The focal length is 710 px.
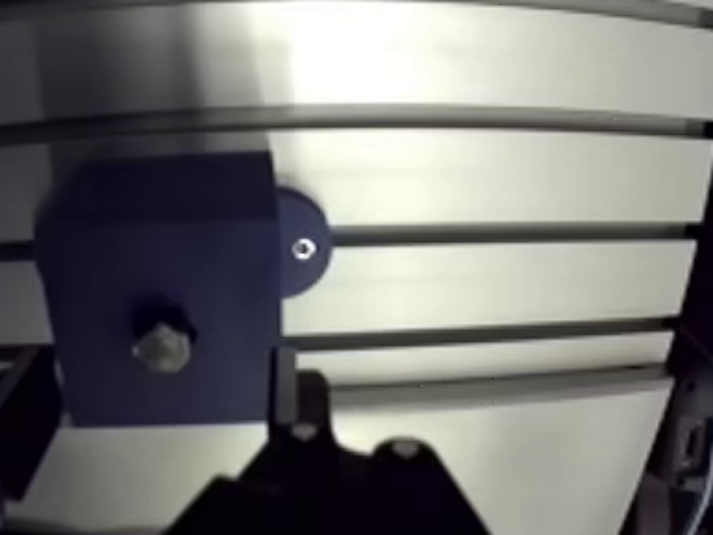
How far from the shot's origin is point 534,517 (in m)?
0.365

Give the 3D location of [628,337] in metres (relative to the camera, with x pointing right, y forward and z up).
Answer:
(0.136, 0.333, -0.033)

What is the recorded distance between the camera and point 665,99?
0.280 m

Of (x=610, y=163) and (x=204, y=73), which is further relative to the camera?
(x=610, y=163)

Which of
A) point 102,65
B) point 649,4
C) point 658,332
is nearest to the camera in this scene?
point 102,65

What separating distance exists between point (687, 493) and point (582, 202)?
189 mm

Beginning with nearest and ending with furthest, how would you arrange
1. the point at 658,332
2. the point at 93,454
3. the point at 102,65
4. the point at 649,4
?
the point at 102,65
the point at 649,4
the point at 93,454
the point at 658,332

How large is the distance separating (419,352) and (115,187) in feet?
0.510

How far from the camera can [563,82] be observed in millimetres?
271

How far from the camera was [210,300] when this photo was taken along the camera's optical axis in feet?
0.699

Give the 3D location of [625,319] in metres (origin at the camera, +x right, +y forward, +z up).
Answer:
(0.131, 0.328, -0.024)

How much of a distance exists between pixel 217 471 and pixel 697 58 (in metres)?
0.288

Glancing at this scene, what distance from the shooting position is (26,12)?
0.231 m

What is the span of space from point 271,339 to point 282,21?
4.53 inches

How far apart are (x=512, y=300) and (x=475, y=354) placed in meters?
0.031

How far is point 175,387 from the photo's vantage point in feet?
0.731

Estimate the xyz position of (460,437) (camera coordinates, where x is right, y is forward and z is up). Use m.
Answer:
(0.050, 0.330, -0.080)

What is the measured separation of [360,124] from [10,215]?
0.144 m

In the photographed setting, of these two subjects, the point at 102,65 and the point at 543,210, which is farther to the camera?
the point at 543,210

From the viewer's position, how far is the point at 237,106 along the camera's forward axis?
259 mm

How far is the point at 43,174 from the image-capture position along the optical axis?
256 millimetres

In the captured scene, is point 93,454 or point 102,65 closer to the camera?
point 102,65

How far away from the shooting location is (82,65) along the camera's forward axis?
0.789 feet
